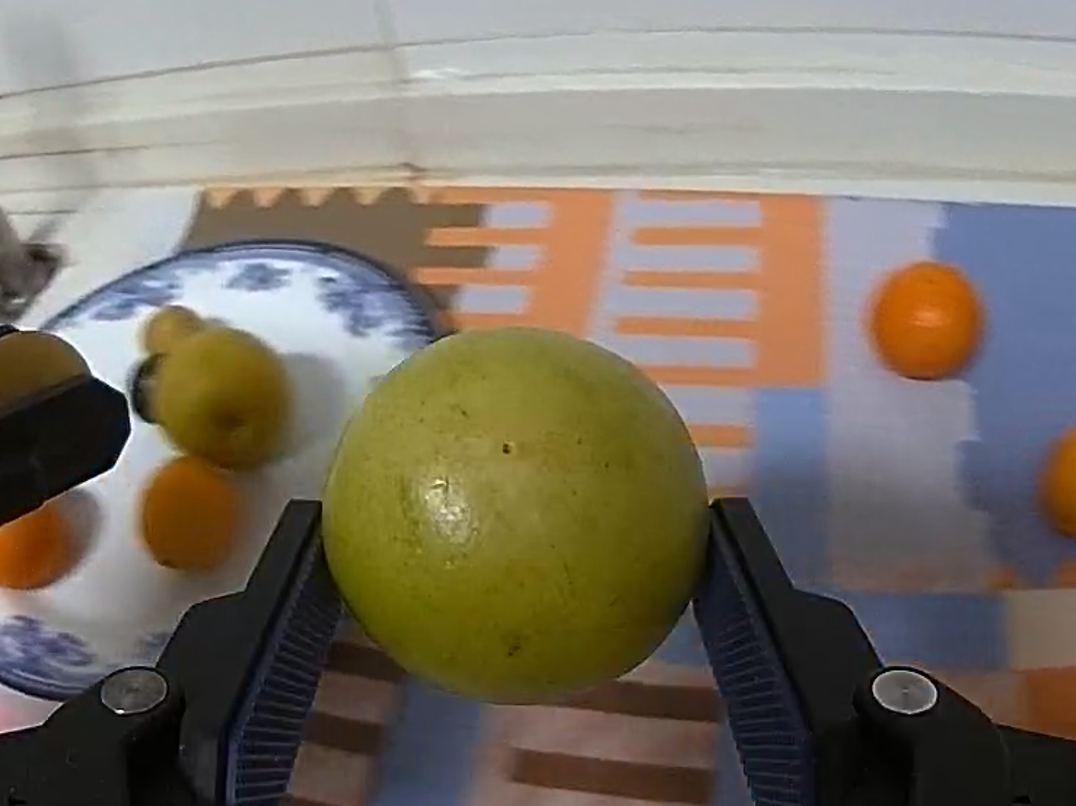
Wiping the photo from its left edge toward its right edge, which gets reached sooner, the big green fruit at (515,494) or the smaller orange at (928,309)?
the big green fruit
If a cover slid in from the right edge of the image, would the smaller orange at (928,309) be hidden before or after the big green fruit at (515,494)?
before
